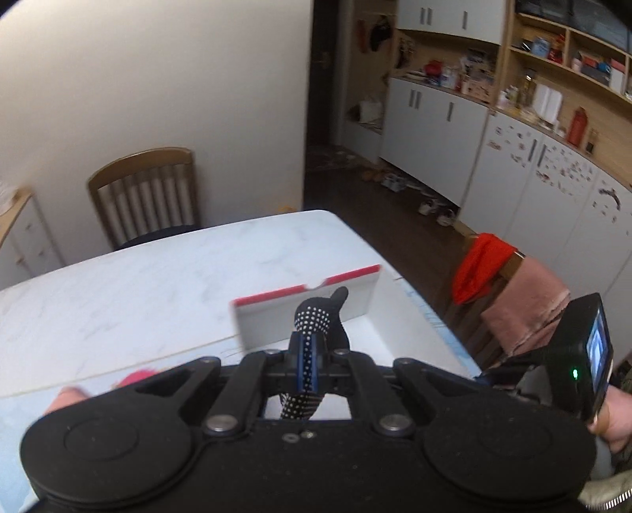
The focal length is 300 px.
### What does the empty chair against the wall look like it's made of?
Brown wood

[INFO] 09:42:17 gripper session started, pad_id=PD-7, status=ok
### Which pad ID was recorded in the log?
PD-7

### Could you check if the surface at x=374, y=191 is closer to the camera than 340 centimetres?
yes

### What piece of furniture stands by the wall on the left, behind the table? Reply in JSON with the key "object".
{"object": "chair"}

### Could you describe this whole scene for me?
A black gripper reaches over a white marble-look table, with an open white box with a red edge in front of it. Around the table are wooden chairs, one with red and pink fabric draped over it, and a person's hand is visible at the right edge. Behind are white cabinets, open wooden shelves full of small items, and a dark floor with shoes on it.

